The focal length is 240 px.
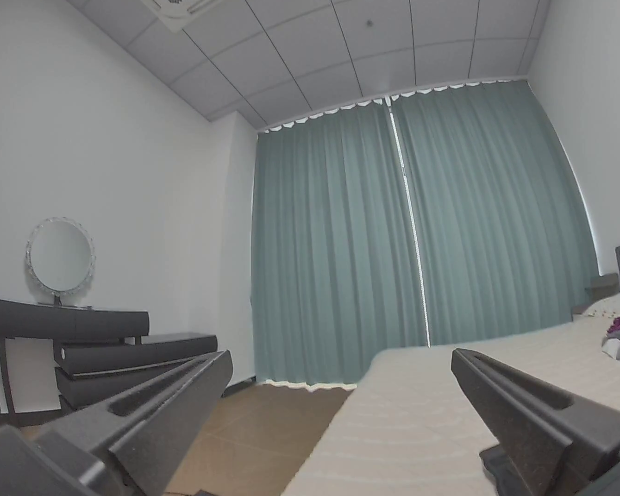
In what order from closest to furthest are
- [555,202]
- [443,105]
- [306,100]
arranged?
1. [555,202]
2. [443,105]
3. [306,100]

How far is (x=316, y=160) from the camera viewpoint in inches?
98.18

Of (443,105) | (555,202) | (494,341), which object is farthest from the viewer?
(443,105)

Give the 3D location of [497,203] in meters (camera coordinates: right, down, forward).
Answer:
(1.599, -0.381, 1.654)

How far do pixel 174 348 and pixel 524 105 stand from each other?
3895 millimetres

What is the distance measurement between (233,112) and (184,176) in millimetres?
959

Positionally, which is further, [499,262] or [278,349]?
[278,349]

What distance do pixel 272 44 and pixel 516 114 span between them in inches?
97.26

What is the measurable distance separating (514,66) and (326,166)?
238.6 cm

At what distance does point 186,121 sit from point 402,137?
229.7 cm

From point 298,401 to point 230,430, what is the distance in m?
0.658

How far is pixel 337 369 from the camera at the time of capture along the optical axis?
2007 mm

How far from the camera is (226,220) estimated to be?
2293 mm

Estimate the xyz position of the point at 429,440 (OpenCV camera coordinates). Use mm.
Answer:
(273, 473, 441)

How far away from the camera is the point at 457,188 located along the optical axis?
5.980 ft

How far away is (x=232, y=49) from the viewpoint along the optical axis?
67.27 inches

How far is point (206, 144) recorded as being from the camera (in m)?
2.577

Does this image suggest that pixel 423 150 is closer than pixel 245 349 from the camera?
Yes

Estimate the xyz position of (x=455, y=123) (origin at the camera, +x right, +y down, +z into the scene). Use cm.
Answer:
(141.8, -124.3, 192.5)

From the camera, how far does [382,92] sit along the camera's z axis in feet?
7.394

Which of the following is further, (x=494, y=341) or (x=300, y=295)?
(x=300, y=295)

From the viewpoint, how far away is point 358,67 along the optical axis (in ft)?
6.386

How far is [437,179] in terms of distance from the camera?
6.264 feet
